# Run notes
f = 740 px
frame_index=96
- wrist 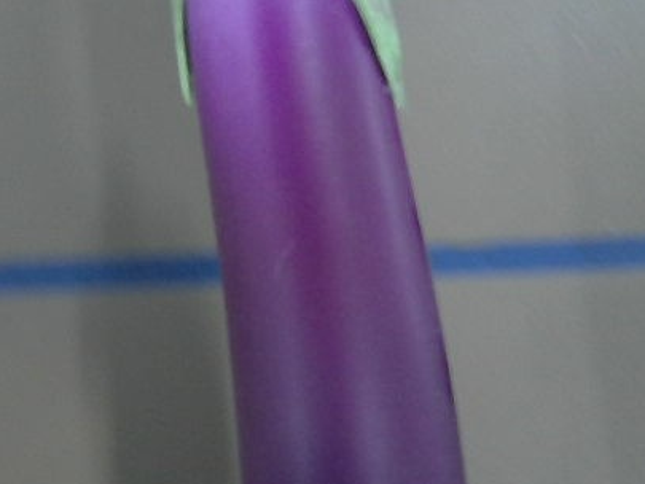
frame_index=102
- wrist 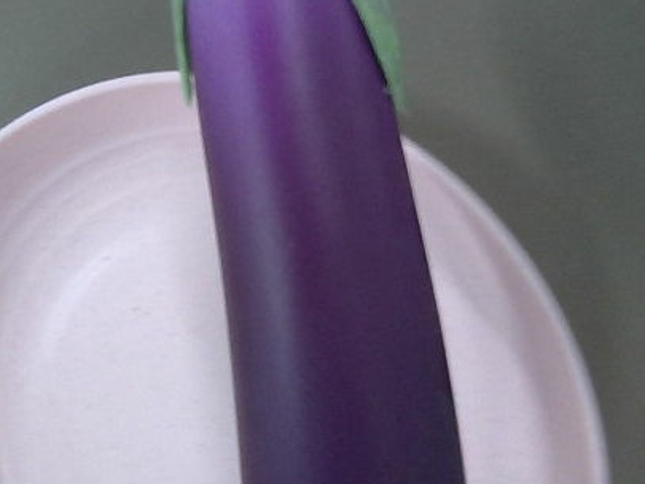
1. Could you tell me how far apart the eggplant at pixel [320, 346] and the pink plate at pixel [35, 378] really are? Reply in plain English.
Just about 17.4 centimeters.
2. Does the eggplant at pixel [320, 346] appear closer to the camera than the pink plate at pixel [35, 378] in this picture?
yep
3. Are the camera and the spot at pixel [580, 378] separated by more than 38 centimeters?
nope
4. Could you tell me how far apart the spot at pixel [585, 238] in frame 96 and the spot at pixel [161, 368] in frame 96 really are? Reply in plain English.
I get 14.4 centimeters.
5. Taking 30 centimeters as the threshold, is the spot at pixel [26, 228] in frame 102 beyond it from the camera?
nope
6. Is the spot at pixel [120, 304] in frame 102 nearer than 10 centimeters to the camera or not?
nope
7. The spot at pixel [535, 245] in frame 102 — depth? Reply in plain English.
Estimated at 21.0 centimeters.
